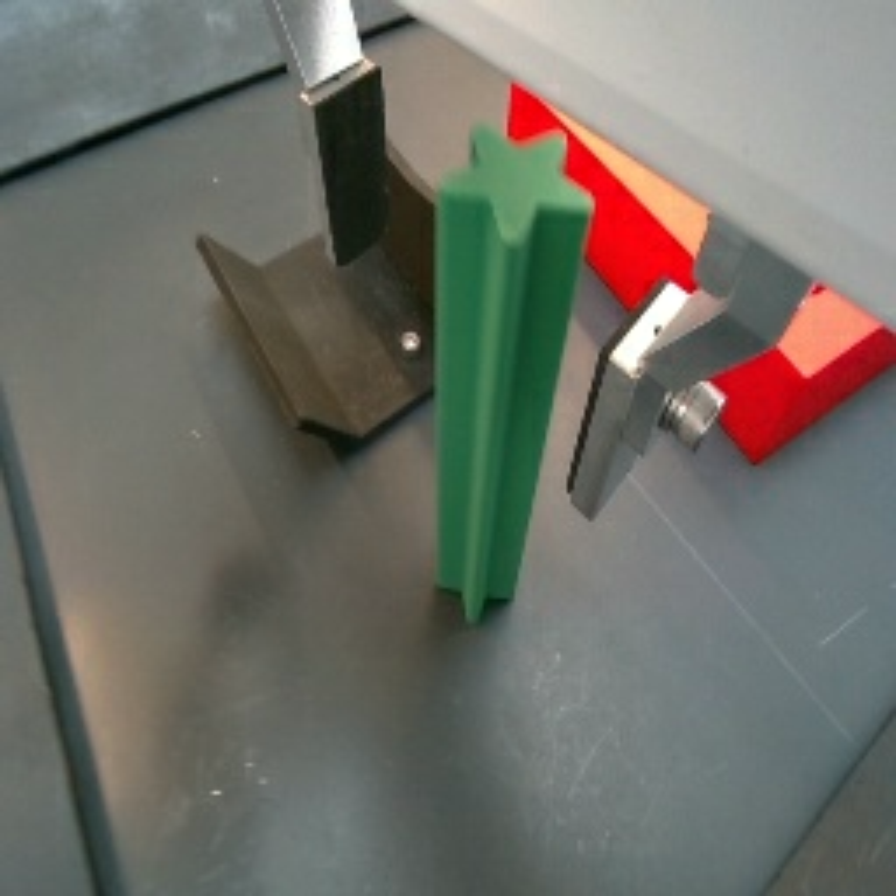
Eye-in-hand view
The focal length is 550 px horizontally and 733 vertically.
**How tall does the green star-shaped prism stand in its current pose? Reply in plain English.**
I'd say 15.0 cm.

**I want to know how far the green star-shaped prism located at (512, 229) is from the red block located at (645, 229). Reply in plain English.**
That's roughly 20.3 cm.

